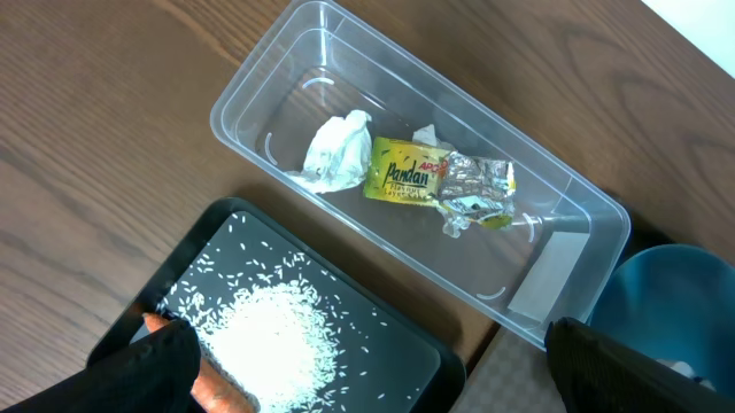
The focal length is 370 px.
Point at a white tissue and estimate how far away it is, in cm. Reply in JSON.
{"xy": [338, 154], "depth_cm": 32.6}
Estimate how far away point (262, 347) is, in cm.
34.0
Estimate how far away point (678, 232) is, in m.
0.42
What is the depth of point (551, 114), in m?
0.41
